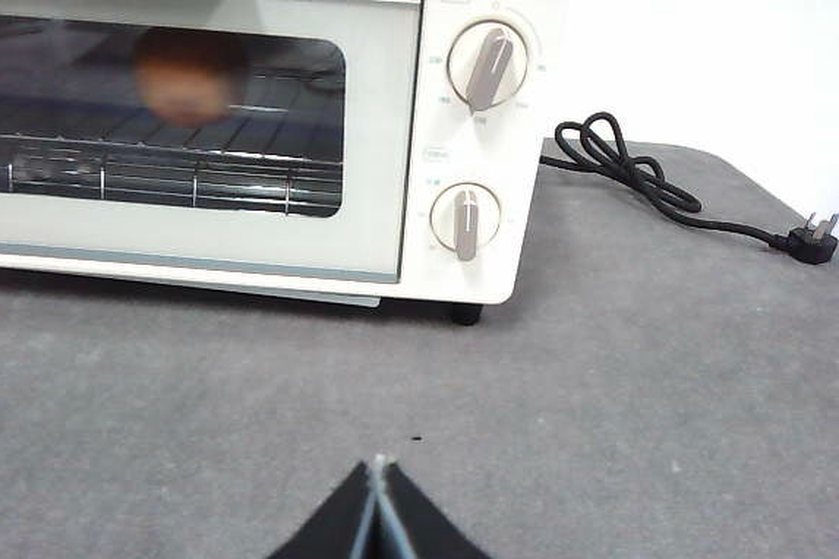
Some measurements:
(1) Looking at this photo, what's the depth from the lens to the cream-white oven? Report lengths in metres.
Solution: 0.335m
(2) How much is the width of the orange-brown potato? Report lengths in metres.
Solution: 0.052m
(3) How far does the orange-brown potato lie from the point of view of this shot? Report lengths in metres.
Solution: 0.317m
